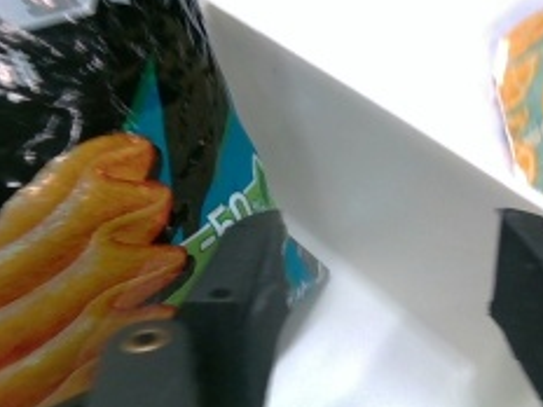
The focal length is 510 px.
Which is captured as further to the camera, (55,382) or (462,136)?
(462,136)

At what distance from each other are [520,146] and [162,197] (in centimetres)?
18.4

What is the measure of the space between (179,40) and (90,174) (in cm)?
4.4

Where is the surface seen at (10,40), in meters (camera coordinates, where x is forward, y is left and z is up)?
(0.122, 0.057, 0.036)

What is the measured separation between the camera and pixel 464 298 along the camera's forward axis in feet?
0.538

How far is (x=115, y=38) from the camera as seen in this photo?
13.2 centimetres

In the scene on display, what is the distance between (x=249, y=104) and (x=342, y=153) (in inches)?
1.89

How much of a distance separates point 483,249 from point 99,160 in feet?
0.365

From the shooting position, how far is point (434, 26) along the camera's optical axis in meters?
0.349

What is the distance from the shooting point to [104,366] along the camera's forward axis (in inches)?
2.62

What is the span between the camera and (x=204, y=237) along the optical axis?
6.22 inches

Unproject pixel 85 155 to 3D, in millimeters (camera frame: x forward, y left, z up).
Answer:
(132, 45, 12)

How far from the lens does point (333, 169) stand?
0.603 ft

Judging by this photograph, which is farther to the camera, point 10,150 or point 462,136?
point 462,136

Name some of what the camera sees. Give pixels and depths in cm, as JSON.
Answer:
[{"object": "bin wall", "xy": [370, 183], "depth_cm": 17.2}]

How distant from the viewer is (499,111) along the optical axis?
0.286 meters

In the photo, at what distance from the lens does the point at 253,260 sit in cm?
8.3

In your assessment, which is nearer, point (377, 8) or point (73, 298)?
point (73, 298)
